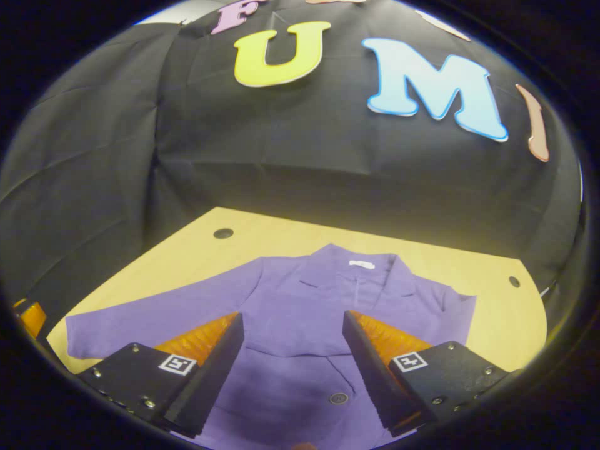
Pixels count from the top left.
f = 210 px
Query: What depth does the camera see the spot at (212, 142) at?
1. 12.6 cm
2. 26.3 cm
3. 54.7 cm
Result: 3
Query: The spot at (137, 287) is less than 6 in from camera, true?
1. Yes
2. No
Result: 2
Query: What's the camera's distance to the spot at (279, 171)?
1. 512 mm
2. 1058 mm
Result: 1
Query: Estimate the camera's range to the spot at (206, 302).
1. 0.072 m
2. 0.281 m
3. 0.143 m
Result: 2
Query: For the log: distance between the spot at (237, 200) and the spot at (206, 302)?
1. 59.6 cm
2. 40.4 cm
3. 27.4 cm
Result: 2
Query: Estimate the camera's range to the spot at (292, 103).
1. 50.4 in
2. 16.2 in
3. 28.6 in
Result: 2
